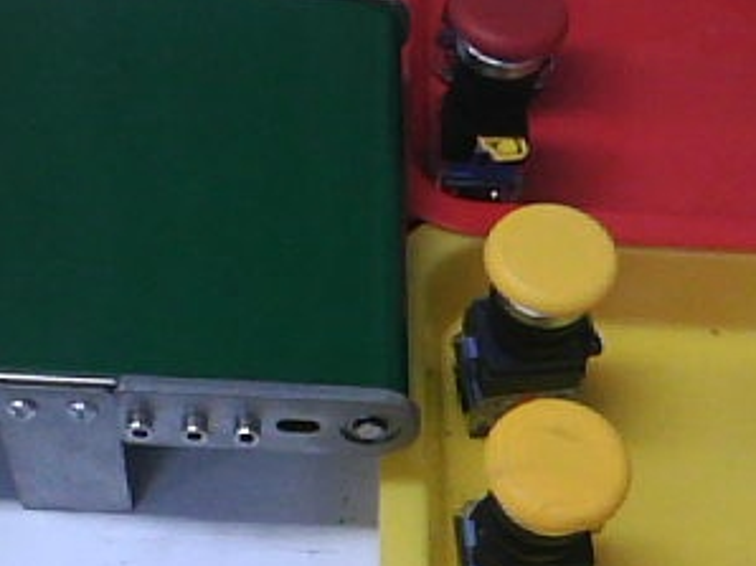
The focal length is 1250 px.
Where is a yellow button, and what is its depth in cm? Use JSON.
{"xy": [554, 460], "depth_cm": 31.7}
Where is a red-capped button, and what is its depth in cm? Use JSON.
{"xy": [508, 16], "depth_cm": 39.2}
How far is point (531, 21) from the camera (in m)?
0.392
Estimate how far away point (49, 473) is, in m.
0.365
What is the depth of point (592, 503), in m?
0.312
